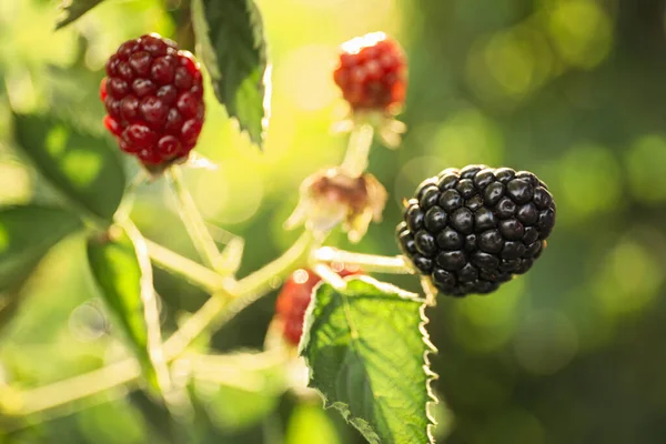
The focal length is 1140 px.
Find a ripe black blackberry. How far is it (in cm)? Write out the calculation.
Position in the image: (476, 228)
Endpoints: (402, 250), (554, 203)
Span in pixels = √((554 − 402)² + (250 − 203)²) = 159 px
True span ≈ 2.6 cm
Depth = focal length × true span / span in pixels = 1140 × 2.6 / 159 = 18.6 cm
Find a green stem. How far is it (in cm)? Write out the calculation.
Position in the image: (365, 261)
Endpoints: (314, 253), (413, 269)
Span in pixels = √((413 − 314)² + (269 − 253)²) = 100 px
True span ≈ 1.7 cm
Depth = focal length × true span / span in pixels = 1140 × 1.7 / 100 = 19.4 cm
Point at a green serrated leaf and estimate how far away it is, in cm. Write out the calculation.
Position in the image: (124, 293)
Endpoints: (104, 233), (158, 391)
Span in pixels = √((158 − 104)² + (391 − 233)²) = 167 px
True span ≈ 2.7 cm
Depth = focal length × true span / span in pixels = 1140 × 2.7 / 167 = 18.4 cm
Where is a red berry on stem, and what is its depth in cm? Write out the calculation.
Position in the image: (153, 100)
Endpoints: (142, 36), (164, 165)
Span in pixels = √((164 − 142)² + (165 − 36)²) = 131 px
True span ≈ 2.1 cm
Depth = focal length × true span / span in pixels = 1140 × 2.1 / 131 = 18.3 cm
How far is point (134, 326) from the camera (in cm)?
18.4
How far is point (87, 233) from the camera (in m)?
0.20
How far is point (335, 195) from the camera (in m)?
0.20
